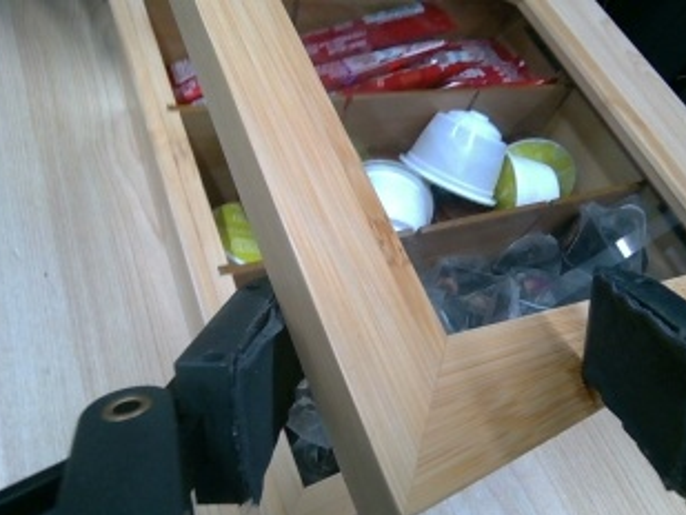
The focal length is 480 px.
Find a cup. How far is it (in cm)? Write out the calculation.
Pixel: (456, 154)
Edges: (423, 131), (498, 168)
Apparent span = sqrt((498 - 423)^2 + (168 - 131)^2) = 84 px
True span: about 3.9 cm
Depth = focal length * true span / apparent span = 480 * 3.9 / 84 = 22.3 cm
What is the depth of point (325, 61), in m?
0.232
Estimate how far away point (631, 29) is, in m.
1.435
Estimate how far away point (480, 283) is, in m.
0.202
